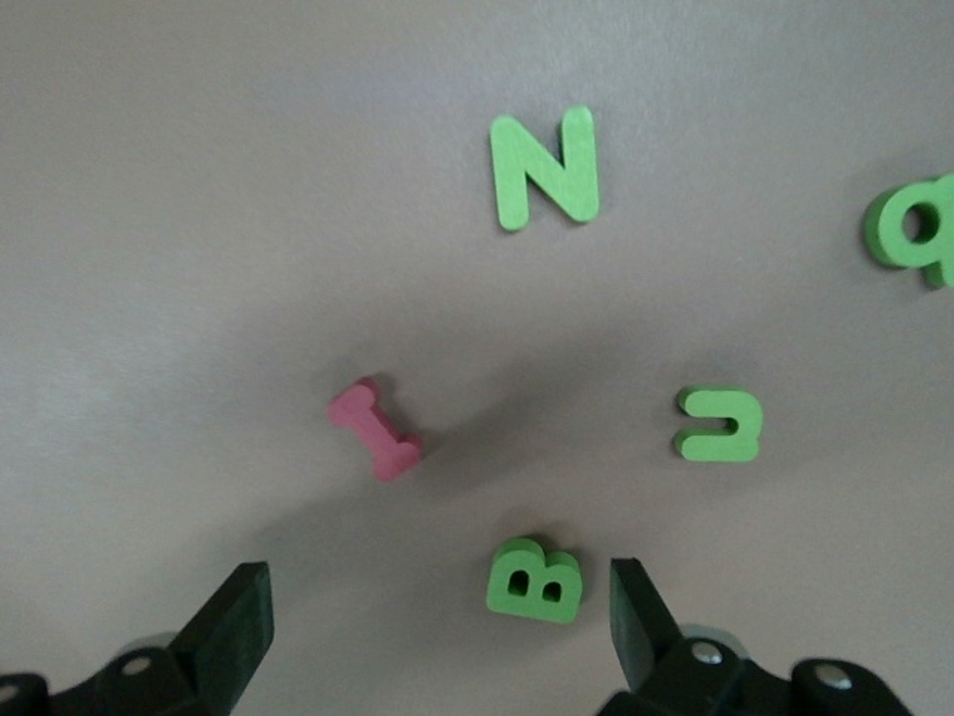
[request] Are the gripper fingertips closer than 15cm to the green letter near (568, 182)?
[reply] yes
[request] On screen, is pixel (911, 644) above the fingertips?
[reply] no
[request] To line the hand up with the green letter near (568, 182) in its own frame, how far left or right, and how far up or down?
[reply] right 3.6cm and up 11.0cm
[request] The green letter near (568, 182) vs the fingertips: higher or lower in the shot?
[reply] higher
